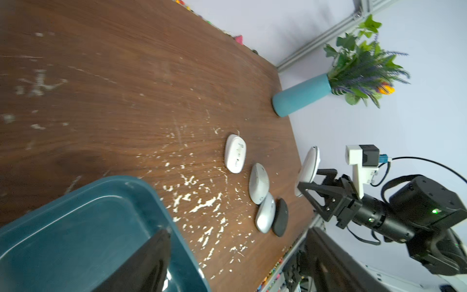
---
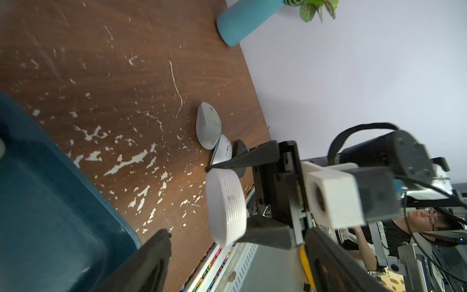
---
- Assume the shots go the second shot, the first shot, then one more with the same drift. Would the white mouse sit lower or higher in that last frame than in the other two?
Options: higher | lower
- lower
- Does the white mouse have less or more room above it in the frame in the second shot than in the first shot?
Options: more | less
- less
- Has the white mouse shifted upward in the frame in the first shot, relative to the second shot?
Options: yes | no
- no
